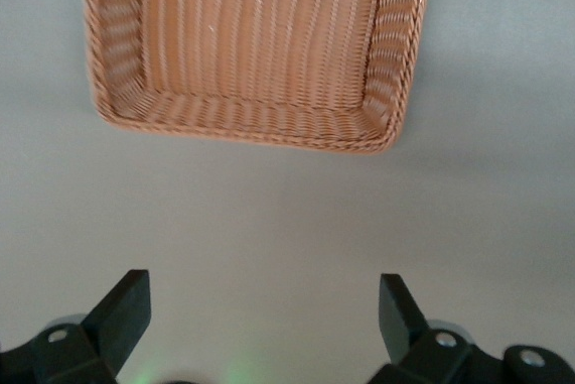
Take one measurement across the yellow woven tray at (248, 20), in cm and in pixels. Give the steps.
Actual size ~ 34.6 cm
Edge pixels: (86, 3), (419, 36)
Size in pixels = sqrt((419 - 86)**2 + (36 - 3)**2) = 335 px
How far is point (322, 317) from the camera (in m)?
0.60
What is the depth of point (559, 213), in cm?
54.4
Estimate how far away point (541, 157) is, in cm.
51.7
